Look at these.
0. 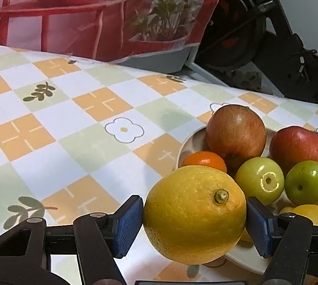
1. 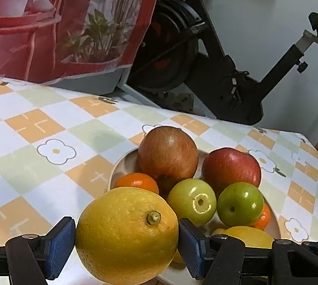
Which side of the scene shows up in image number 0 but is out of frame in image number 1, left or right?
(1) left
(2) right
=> (1)
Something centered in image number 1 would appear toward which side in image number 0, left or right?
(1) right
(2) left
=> (1)
